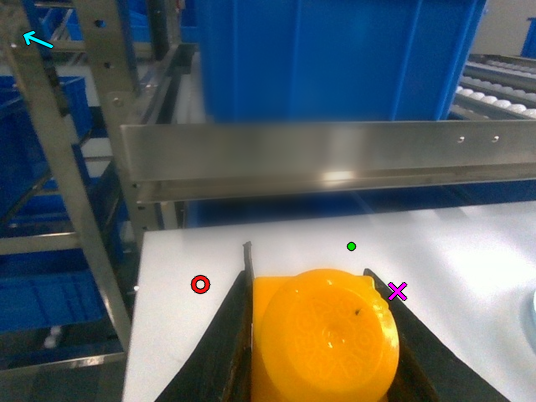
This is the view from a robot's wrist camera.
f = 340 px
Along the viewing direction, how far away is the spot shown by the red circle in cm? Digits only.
43

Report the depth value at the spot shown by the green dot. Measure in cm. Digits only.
51

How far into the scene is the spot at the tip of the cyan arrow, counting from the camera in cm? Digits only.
39

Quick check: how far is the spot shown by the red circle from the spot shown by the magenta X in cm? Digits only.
26

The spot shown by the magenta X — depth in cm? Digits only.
45

